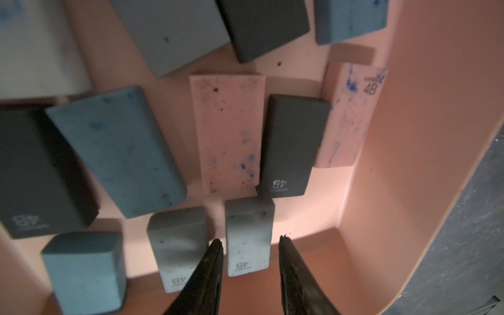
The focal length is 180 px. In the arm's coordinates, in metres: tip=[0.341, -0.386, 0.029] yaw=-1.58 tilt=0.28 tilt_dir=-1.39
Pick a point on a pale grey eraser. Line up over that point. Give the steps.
Pale grey eraser: at (249, 212)
Where the gripper would land: (251, 250)
Gap right in the picture ~ -0.001 m
Gap up in the picture ~ 0.026 m
Picture right, in the arm's axes = (cos(yaw), sin(yaw)) = (cos(-1.58), sin(-1.58)) = (-0.009, -1.000)
Picture up, in the arm's axes = (-sin(yaw), cos(yaw)) = (1.000, -0.009)
Move = gap right * picture right + gap up * picture up = -0.001 * (-0.009, -1.000) + 0.026 * (1.000, -0.009) = (0.026, 0.001) m
New position = tip + move = (0.341, -0.386) + (0.026, 0.001) = (0.367, -0.385) m
Distance to move = sqrt(0.026**2 + 0.001**2) = 0.026 m
Lined up before moving (within 0.02 m)? 0.026 >= 0.02, so no
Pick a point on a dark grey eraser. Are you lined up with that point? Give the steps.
Dark grey eraser: at (296, 116)
Where the gripper would land: (251, 250)
Gap right in the picture ~ 0.017 m
Gap up in the picture ~ 0.068 m
Picture right, in the arm's axes = (cos(yaw), sin(yaw)) = (cos(-1.58), sin(-1.58)) = (-0.009, -1.000)
Picture up, in the arm's axes = (-sin(yaw), cos(yaw)) = (1.000, -0.009)
Move = gap right * picture right + gap up * picture up = 0.017 * (-0.009, -1.000) + 0.068 * (1.000, -0.009) = (0.068, -0.018) m
New position = tip + move = (0.341, -0.386) + (0.068, -0.018) = (0.409, -0.404) m
Distance to move = sqrt(0.068**2 + (-0.018)**2) = 0.070 m
Lined up (within 0.02 m)? 0.070 >= 0.02, so no
